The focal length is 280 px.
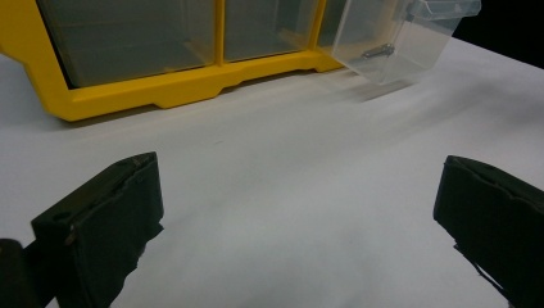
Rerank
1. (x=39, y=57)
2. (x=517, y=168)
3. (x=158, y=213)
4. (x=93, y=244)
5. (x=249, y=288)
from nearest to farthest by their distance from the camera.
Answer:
(x=93, y=244)
(x=158, y=213)
(x=249, y=288)
(x=39, y=57)
(x=517, y=168)

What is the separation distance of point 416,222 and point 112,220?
17.6 cm

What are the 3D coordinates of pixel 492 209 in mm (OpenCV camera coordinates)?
(54, 14, 67)

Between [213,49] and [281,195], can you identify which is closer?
[281,195]

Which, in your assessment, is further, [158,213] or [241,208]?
[241,208]

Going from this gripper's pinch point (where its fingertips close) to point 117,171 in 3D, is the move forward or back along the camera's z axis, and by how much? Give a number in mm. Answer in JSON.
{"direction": "back", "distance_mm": 37}

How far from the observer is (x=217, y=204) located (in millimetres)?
169

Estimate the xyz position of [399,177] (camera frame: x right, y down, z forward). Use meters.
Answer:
(0.097, 0.018, 0.212)

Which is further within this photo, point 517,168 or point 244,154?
point 517,168

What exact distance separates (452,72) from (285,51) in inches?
10.68

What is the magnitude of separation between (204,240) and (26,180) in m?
0.11

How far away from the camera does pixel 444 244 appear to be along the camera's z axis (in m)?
0.17

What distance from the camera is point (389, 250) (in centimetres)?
16.1

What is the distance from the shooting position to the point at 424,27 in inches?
10.21

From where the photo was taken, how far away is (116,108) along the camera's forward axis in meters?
0.21

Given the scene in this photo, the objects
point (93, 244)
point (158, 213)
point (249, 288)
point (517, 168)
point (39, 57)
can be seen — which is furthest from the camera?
point (517, 168)

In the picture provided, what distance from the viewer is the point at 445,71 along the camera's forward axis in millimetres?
406

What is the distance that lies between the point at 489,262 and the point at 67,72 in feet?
0.79

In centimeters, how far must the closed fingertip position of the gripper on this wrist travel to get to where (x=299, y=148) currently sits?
11.0

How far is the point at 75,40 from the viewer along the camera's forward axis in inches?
7.08

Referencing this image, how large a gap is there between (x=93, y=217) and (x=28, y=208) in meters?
0.13

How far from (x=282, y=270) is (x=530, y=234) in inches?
4.18

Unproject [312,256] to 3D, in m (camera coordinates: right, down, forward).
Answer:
(0.022, 0.055, 0.152)

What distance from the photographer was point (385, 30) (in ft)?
0.83

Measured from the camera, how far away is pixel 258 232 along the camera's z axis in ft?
0.52

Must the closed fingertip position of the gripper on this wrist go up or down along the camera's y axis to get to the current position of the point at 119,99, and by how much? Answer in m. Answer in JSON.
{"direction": "up", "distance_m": 0.049}

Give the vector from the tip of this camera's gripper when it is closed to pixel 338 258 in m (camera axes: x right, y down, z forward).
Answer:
(0.027, 0.050, 0.039)
